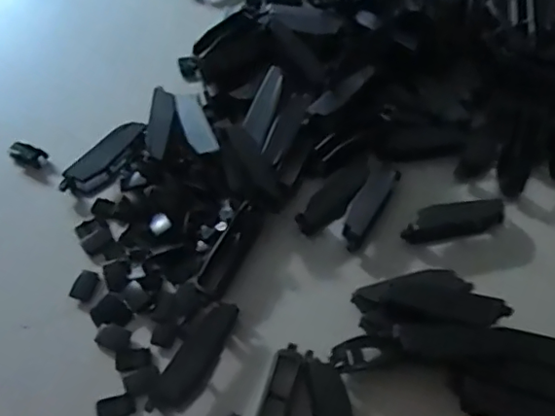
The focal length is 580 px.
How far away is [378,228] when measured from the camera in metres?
0.40

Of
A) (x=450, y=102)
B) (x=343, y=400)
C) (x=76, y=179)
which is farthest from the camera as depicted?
(x=450, y=102)

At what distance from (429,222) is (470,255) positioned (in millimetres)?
36

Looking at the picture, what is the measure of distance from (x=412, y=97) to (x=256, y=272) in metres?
0.18

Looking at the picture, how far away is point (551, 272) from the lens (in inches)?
15.31

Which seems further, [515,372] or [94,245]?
[94,245]

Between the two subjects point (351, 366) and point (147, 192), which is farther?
point (147, 192)

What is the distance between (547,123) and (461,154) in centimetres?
7.0

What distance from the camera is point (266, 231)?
38.7cm

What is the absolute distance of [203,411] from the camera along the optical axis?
0.33m

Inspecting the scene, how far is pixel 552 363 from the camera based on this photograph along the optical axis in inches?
13.39

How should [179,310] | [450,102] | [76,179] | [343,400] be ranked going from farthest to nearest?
[450,102]
[76,179]
[179,310]
[343,400]

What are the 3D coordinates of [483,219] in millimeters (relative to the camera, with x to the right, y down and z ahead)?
(142, 8, 398)

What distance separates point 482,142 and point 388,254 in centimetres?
12.1

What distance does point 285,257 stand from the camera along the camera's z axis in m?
0.38

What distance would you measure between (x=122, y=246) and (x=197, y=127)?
0.10 metres

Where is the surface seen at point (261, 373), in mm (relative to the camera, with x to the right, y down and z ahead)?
(-9, 97, 336)

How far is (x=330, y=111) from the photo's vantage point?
1.370 feet

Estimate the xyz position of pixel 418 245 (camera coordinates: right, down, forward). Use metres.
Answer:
(0.097, 0.026, 0.396)

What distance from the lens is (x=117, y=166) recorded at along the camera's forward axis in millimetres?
413

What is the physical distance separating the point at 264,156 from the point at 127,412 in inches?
7.35

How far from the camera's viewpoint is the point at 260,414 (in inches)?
12.58

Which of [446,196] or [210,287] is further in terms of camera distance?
[446,196]
